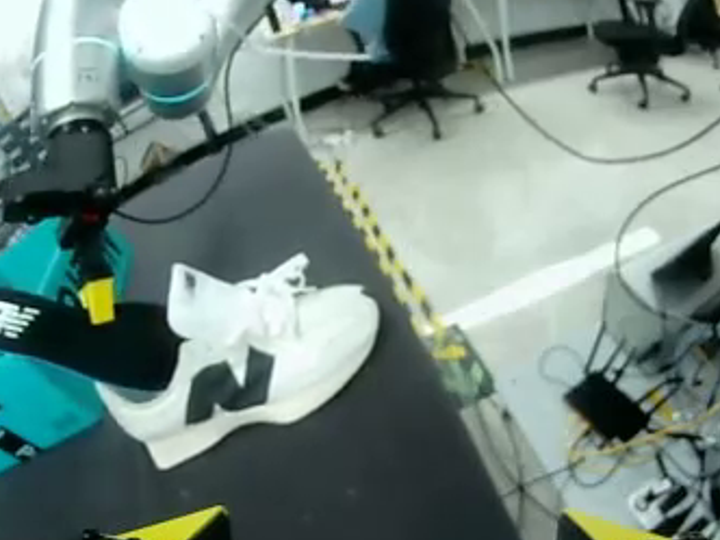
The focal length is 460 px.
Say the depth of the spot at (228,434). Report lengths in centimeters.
43.2 centimeters
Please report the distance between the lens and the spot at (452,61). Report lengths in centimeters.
234.4 centimeters
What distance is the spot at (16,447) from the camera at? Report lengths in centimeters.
47.5 centimeters
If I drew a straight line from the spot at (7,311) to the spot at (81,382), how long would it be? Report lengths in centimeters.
21.0 centimeters
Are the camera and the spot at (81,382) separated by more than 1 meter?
no
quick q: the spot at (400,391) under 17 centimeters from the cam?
no
